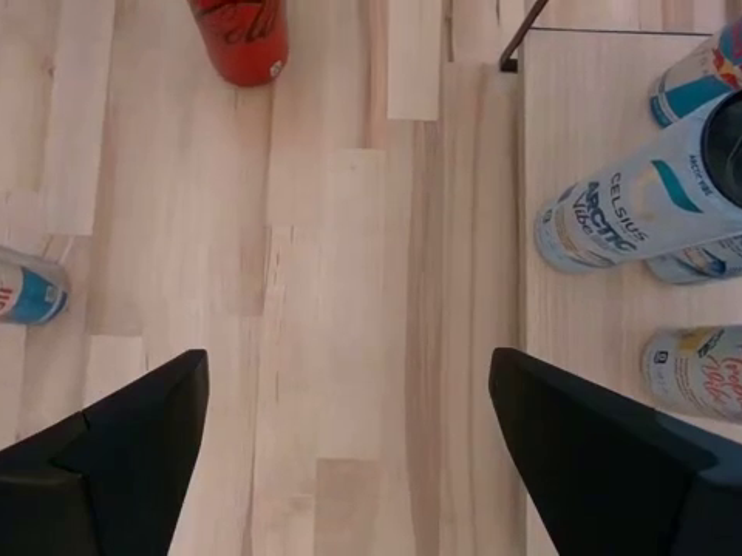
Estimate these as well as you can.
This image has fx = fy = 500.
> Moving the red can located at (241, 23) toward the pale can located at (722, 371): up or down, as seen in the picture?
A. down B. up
A.
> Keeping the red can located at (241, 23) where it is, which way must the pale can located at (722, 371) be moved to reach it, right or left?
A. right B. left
B.
